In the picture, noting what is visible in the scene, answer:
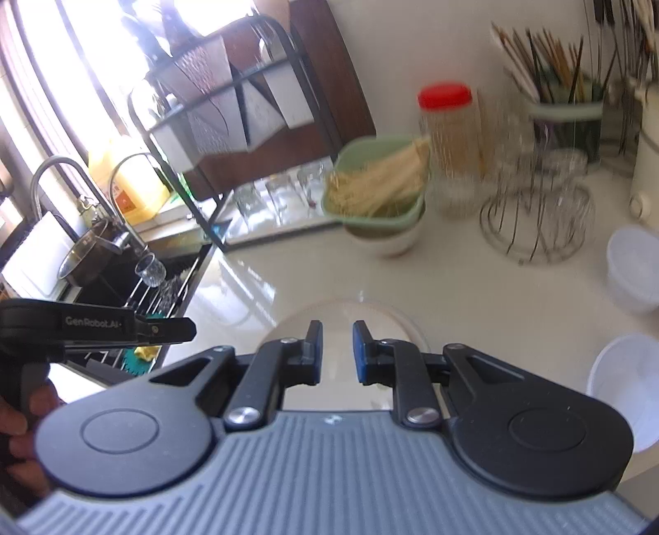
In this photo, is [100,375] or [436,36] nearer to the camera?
[436,36]

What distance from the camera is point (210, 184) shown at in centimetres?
58.3

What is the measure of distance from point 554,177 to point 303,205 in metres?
0.437

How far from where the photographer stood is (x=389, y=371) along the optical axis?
0.093m

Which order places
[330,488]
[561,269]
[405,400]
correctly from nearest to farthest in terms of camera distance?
[330,488] → [405,400] → [561,269]

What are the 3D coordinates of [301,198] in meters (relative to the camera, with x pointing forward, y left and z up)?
(0.575, 0.063, 0.109)

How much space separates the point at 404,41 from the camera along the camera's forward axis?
1.366ft

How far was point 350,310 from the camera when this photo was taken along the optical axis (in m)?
0.358

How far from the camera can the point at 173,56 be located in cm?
32.2

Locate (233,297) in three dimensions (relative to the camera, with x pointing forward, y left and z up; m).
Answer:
(0.493, 0.171, -0.072)

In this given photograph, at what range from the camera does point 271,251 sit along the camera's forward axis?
0.546 metres

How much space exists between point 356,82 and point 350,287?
0.329 meters

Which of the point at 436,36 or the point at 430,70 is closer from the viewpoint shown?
the point at 436,36

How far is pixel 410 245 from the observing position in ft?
1.327

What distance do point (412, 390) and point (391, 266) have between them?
0.365 m

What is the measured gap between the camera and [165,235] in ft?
2.571

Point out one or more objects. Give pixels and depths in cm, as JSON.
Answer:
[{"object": "red-lidded jar", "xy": [446, 136], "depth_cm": 41.5}]

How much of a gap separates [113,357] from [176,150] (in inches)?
21.33
